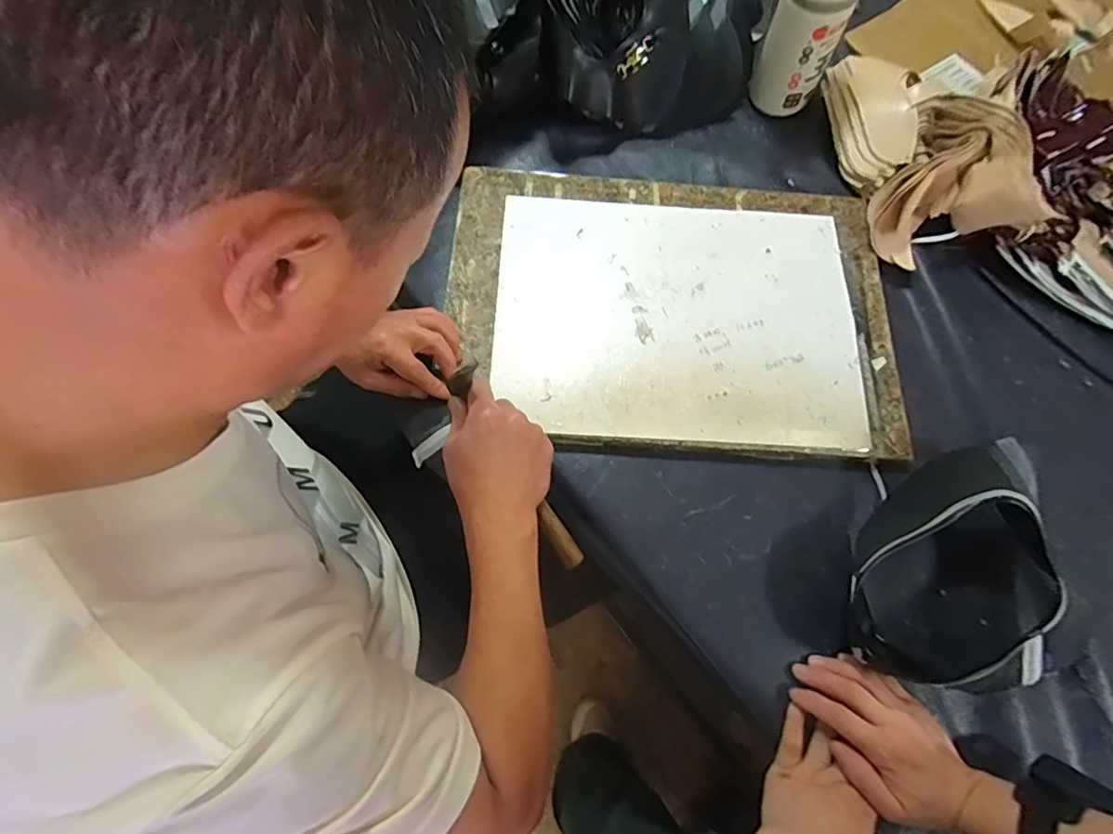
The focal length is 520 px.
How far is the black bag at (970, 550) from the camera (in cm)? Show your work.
Edge pixels: (972, 445), (972, 692)
True size ≈ 21.4 cm
Size in pixels = 692 − 445 = 247 px
Distance from the camera = focal length × true size ÷ size in pixels = 520 × 21.4 ÷ 247 = 45.1 cm
